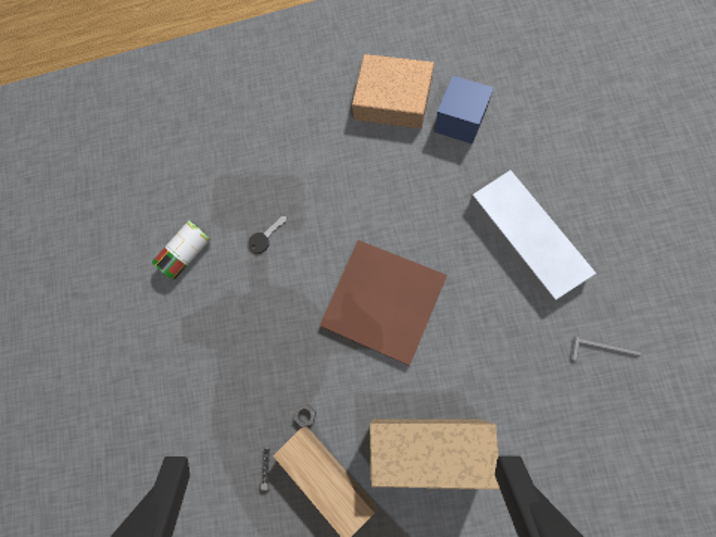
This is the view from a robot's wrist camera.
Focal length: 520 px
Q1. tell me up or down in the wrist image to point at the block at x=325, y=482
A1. down

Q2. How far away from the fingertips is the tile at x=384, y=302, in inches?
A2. 11.9

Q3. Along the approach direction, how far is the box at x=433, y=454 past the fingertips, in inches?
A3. 6.3

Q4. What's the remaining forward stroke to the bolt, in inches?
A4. 8.1

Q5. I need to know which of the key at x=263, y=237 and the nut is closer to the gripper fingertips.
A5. nut

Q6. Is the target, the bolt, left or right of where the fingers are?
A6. left

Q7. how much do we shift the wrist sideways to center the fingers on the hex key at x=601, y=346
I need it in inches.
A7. 8.4 right

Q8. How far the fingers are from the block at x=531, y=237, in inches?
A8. 13.2

